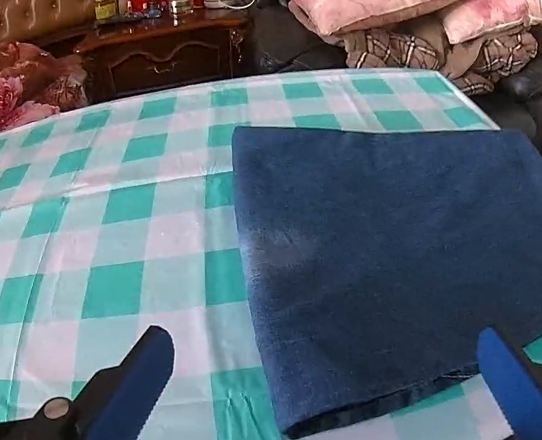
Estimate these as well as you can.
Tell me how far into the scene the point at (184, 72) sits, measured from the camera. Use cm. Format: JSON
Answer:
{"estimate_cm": 111}
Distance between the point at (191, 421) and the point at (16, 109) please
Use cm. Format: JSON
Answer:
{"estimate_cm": 111}
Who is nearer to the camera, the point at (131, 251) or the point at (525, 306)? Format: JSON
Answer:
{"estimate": "point at (525, 306)"}
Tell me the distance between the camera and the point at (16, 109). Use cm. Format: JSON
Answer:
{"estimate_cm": 91}
